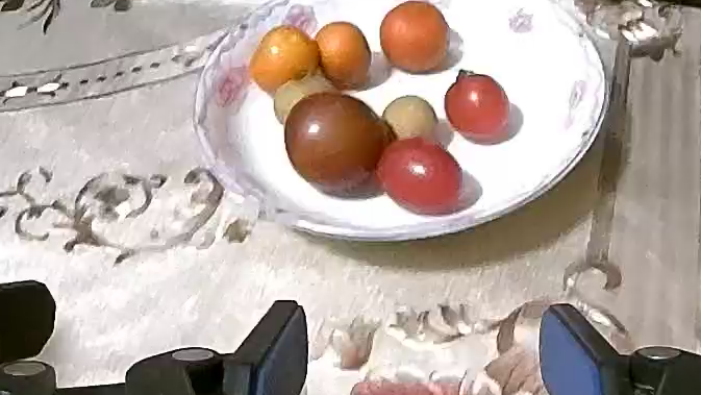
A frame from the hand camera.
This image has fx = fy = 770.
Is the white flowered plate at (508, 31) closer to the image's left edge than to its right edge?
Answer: No.
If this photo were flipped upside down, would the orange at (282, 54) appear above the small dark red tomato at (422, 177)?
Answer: No.
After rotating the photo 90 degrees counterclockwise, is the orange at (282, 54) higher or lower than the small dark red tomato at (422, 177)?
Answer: Lower.
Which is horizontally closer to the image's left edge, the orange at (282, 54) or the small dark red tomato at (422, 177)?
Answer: The orange.
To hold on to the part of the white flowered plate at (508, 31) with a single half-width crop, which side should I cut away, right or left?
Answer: Left.
